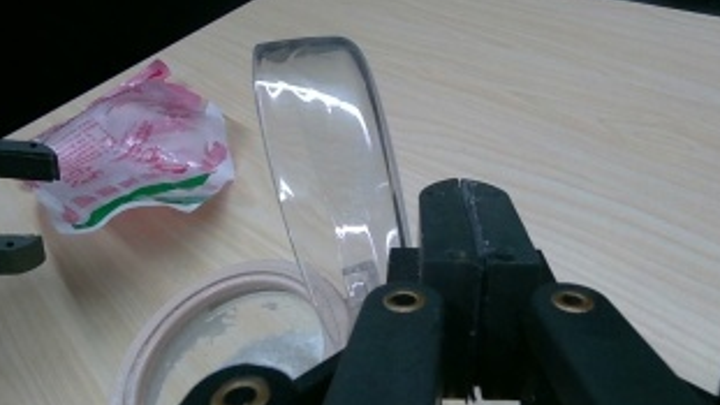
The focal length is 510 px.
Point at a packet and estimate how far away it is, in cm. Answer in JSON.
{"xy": [142, 149], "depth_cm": 35.6}
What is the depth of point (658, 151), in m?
0.318
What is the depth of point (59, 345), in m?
0.290
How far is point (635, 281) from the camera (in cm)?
25.7
